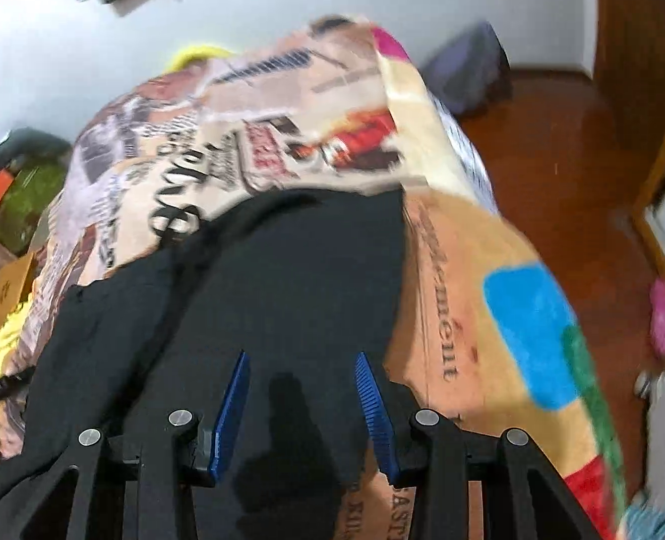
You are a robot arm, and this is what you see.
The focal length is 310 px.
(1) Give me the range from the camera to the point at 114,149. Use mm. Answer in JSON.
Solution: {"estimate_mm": 479}
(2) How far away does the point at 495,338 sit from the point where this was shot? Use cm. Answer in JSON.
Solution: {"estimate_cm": 17.5}
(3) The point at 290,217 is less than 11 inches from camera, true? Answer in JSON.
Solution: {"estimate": true}
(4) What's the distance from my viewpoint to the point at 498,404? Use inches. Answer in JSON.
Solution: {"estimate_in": 5.9}
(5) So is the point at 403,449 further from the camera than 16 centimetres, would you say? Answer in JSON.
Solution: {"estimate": false}
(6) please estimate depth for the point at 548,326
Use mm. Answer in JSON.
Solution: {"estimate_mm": 179}
